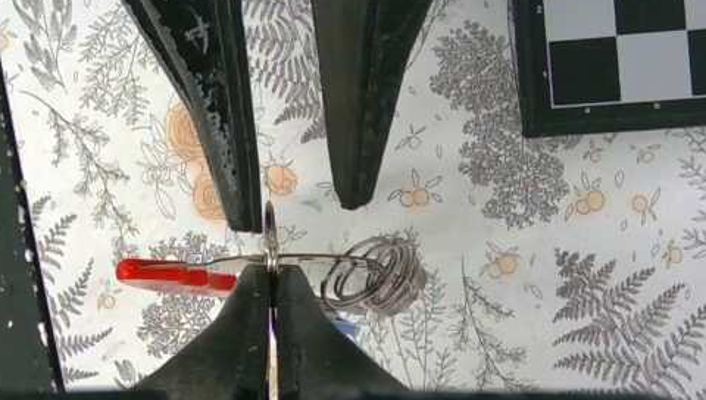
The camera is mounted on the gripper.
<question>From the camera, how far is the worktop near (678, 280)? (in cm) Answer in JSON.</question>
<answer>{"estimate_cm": 37}</answer>
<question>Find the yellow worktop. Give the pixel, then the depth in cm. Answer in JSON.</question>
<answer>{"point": null, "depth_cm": null}</answer>
